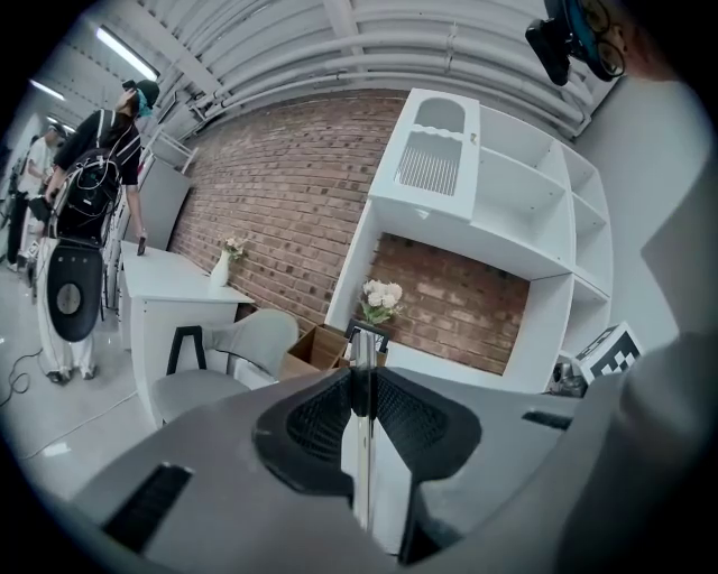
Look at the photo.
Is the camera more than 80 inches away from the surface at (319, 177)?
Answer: no
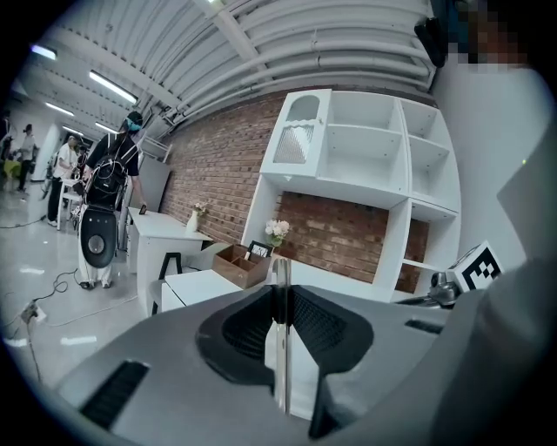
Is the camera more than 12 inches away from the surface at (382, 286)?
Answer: yes
